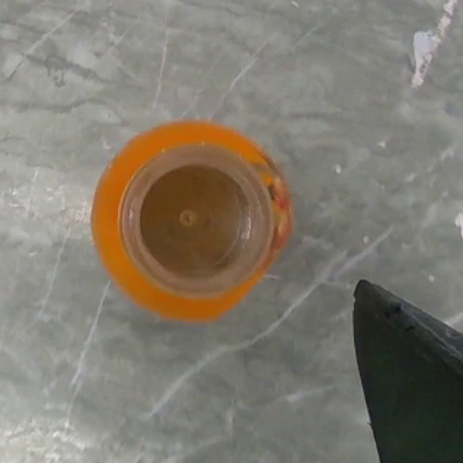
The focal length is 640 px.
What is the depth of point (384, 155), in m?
0.274
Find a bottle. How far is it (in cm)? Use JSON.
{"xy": [192, 223], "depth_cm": 17.2}
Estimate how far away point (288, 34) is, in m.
0.272
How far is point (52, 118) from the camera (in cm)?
26.8
